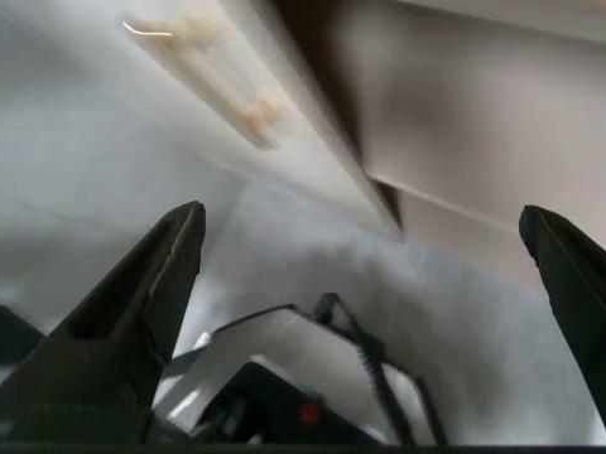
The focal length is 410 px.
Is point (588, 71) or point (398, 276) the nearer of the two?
point (588, 71)

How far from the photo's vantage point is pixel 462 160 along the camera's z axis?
447 millimetres

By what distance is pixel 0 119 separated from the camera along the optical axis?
20.68 inches

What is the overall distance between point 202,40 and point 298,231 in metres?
0.729

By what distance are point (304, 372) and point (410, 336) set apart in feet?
1.002

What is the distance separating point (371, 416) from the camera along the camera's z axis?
553mm

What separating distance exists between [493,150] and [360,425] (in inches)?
15.49

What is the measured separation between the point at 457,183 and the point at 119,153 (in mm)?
520

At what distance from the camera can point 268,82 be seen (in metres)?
0.248

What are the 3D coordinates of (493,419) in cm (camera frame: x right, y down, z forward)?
(35.2, 35.7, 73.2)

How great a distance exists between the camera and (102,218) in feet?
2.385

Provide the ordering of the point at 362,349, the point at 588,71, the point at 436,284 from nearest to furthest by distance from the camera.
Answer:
the point at 588,71 < the point at 362,349 < the point at 436,284

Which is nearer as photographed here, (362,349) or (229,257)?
(362,349)

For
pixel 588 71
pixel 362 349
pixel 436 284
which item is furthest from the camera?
pixel 436 284

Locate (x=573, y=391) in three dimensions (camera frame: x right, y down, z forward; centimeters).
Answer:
(48.0, 29.3, 68.9)

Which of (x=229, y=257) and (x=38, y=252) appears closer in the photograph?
(x=38, y=252)

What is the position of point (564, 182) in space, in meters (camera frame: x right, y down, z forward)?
(0.271, -0.046, 0.403)

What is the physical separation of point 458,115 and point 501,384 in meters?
0.541

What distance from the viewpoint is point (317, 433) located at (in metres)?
0.553

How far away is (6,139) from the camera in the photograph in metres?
0.542

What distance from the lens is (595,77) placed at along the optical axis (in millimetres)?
417

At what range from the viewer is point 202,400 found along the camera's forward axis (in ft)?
1.946

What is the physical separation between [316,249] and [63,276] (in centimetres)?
47.3
